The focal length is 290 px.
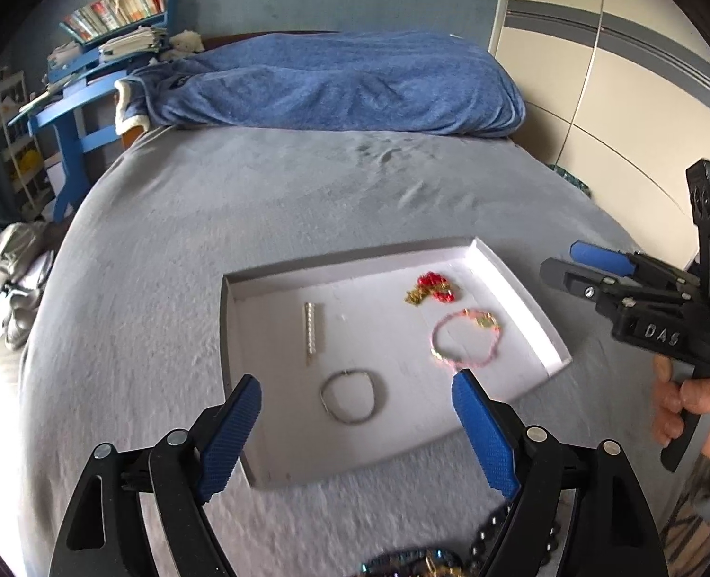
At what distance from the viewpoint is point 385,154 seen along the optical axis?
596mm

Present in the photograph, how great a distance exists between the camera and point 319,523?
14.8 centimetres

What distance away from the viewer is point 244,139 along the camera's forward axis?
0.625 meters

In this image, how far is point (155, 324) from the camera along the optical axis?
239 millimetres

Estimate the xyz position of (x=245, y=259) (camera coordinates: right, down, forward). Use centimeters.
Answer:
(-12.7, -3.4, 32.1)

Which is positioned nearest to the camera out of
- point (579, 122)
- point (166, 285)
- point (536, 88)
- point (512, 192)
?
point (166, 285)

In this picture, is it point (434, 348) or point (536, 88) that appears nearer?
point (434, 348)

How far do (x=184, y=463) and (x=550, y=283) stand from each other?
0.646ft

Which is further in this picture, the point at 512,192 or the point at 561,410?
the point at 512,192

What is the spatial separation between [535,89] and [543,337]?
1.723 m

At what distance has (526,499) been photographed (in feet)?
0.147

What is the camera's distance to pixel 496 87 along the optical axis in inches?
29.43

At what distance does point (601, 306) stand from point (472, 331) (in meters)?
0.162

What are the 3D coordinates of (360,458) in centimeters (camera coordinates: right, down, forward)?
(0.4, 12.2, 18.3)

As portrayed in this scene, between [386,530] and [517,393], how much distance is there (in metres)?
0.168

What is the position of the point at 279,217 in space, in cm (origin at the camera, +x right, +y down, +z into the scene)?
(-10.5, -9.9, 38.6)

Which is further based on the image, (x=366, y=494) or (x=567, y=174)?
(x=567, y=174)

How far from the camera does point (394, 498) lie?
165 mm

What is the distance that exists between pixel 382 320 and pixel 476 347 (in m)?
0.096

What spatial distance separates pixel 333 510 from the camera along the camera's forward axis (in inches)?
6.13

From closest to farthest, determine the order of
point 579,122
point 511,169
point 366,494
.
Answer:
point 366,494
point 511,169
point 579,122

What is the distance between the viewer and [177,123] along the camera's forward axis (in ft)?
2.070

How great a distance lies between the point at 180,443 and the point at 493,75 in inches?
47.06
